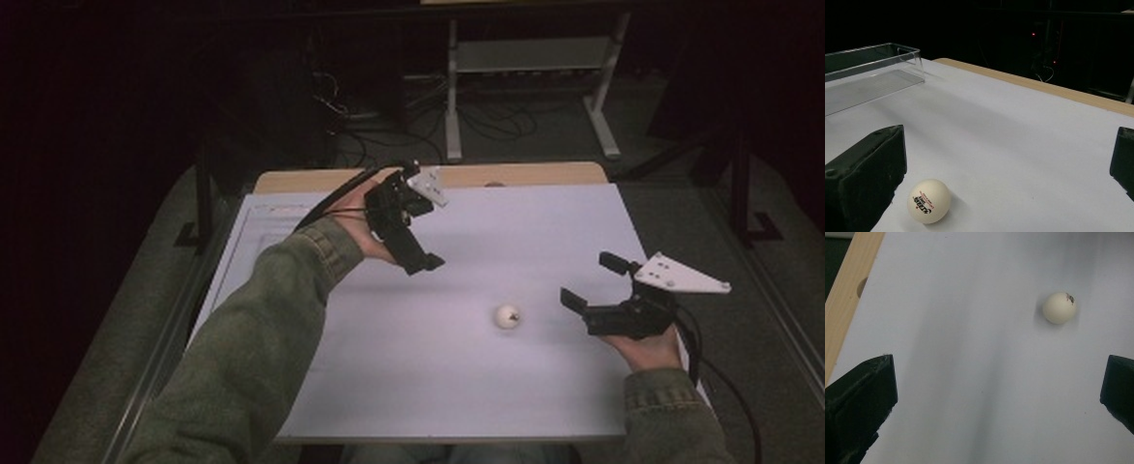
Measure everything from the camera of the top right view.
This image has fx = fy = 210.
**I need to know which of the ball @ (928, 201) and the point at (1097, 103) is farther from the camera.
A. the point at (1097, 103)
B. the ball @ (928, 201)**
A

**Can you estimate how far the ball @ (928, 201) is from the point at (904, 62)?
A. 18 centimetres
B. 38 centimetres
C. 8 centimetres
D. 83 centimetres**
B

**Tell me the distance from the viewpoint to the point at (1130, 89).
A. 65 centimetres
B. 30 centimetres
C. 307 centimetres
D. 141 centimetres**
D

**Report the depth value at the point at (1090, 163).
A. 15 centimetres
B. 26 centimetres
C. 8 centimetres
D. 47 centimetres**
B

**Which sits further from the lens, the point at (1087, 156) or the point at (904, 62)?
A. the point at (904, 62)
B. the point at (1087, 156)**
A

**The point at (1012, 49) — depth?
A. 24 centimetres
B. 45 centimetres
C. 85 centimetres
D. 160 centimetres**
D

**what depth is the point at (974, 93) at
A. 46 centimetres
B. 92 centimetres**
A

